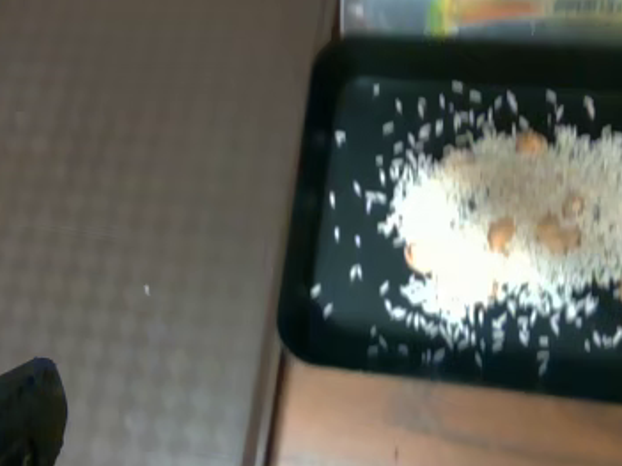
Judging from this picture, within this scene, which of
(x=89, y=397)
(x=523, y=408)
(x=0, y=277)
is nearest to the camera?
(x=523, y=408)

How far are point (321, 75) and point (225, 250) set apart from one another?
0.119 meters

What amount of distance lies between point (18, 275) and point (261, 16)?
228mm

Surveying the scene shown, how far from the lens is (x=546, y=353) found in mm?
309

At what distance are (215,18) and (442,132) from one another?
17.2 centimetres

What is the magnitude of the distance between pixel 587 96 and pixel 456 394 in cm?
19.1

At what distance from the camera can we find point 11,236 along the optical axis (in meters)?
0.376

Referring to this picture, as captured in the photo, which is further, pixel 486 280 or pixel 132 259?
pixel 132 259

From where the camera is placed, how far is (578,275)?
31.3 centimetres

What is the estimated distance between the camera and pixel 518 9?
32.6 cm

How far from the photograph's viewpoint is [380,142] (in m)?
0.349

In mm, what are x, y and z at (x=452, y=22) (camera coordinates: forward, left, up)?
(335, -86, 127)

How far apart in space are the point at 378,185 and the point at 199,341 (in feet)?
0.457

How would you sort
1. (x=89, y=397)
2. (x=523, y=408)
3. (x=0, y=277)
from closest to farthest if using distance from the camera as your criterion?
(x=523, y=408), (x=89, y=397), (x=0, y=277)

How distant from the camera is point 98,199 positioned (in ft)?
1.219

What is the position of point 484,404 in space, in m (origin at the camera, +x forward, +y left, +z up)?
(0.313, -0.095, -0.093)

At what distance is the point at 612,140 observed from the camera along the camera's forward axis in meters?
0.325

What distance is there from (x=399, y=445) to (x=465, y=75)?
0.711 feet

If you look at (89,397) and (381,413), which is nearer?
(381,413)

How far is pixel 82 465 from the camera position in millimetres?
339

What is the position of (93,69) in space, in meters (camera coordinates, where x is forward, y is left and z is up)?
(0.393, 0.148, 0.111)

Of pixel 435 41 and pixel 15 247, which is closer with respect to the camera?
pixel 435 41

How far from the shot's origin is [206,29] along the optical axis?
385 millimetres
